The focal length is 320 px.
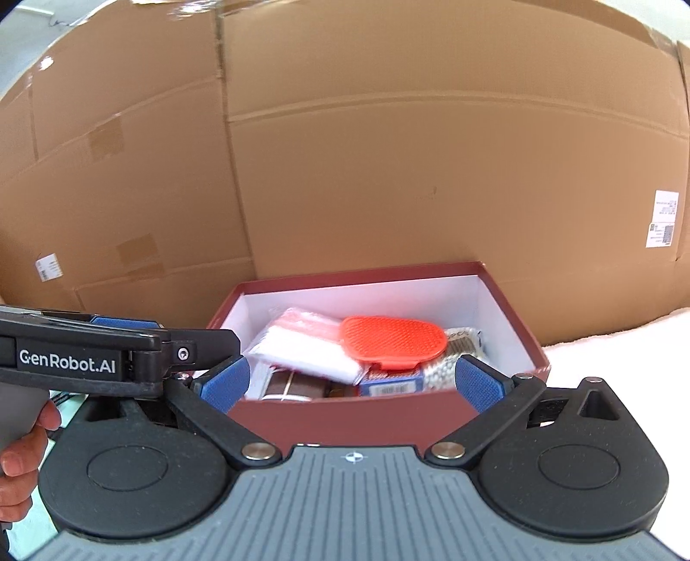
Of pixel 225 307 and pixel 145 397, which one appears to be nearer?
pixel 145 397

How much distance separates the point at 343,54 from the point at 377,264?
221mm

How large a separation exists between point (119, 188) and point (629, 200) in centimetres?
64.0

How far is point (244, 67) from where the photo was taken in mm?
259

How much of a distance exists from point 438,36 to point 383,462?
343mm

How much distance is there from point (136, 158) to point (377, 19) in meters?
0.297

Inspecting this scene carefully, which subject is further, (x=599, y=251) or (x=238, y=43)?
(x=599, y=251)

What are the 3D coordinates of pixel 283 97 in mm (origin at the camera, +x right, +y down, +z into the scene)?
(-69, -183, 275)

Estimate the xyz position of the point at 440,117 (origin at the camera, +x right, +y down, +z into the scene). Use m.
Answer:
(0.083, -0.165, 0.282)

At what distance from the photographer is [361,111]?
11.08 inches

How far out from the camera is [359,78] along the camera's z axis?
26.7 cm

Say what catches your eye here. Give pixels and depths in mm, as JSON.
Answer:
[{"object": "orange rubber brush", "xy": [393, 339], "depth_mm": 325}]

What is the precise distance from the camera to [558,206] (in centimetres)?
31.5

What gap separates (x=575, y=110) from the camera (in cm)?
26.5

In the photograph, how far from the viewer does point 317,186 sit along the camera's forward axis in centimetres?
31.5

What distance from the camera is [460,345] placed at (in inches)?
12.10

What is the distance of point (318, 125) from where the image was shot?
0.288 meters

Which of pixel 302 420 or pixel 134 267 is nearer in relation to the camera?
pixel 302 420
